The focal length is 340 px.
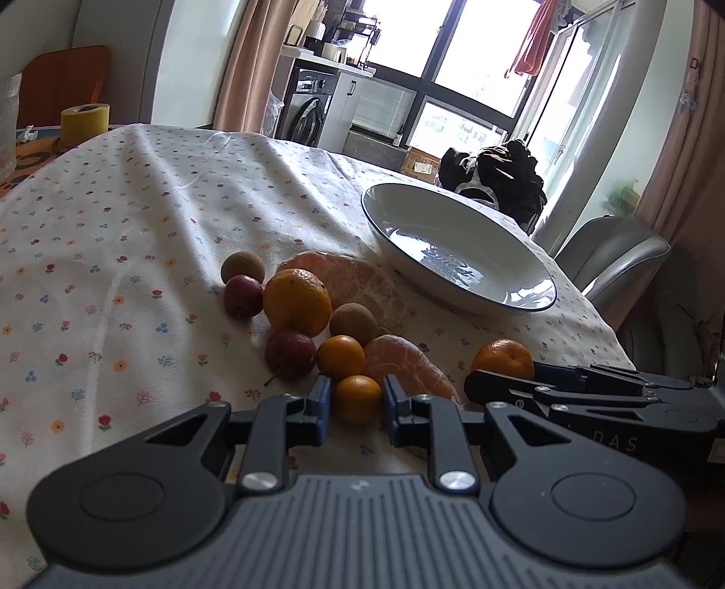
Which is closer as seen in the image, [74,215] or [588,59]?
[74,215]

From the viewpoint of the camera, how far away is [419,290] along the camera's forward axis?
0.265m

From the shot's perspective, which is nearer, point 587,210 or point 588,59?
point 587,210

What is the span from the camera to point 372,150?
2.635 metres

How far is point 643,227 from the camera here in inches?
33.79

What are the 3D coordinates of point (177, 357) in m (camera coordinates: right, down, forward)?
(-0.092, 0.028, 0.153)

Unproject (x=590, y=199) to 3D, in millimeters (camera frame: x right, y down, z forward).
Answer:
(940, -419, 1085)

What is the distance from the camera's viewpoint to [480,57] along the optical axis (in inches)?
80.24

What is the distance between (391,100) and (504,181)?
189.9 cm

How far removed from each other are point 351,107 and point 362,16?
883 millimetres

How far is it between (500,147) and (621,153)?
0.533 m

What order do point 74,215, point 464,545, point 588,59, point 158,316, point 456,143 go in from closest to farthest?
point 464,545 < point 158,316 < point 74,215 < point 588,59 < point 456,143

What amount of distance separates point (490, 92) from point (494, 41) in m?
0.461

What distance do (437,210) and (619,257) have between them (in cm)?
96.5

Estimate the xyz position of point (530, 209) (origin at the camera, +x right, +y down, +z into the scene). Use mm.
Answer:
(649, -354, 1123)

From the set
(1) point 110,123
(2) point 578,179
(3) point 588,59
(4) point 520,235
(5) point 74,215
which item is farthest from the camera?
(3) point 588,59

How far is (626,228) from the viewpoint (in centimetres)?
92.2

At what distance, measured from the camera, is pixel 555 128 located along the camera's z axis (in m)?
1.576

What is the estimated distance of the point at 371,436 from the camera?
0.513 ft

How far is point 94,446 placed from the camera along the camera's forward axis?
0.333 ft

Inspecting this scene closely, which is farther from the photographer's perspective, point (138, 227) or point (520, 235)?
point (520, 235)

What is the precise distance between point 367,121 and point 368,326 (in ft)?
9.508

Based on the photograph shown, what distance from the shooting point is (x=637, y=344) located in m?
0.980
